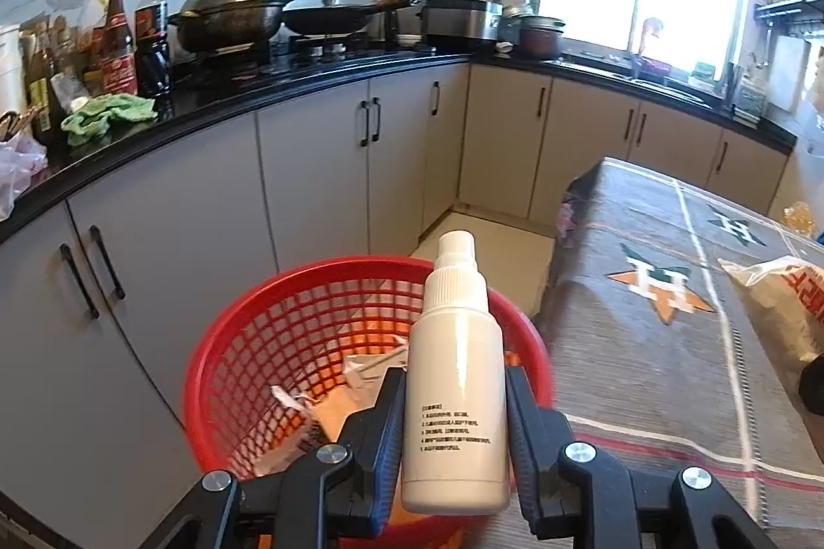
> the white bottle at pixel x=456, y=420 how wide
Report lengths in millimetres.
roughly 27 mm
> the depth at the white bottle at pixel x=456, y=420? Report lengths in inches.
roughly 3.7 in
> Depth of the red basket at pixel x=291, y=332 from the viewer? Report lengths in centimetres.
roughly 27.1 cm
